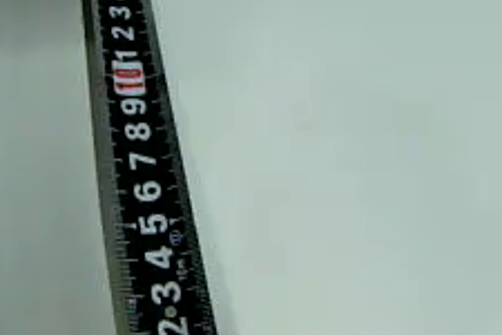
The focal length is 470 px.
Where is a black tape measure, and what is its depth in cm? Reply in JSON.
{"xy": [155, 257], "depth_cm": 11.9}
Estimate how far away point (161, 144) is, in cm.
13.6
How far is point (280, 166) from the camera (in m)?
0.15
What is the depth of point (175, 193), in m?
0.13
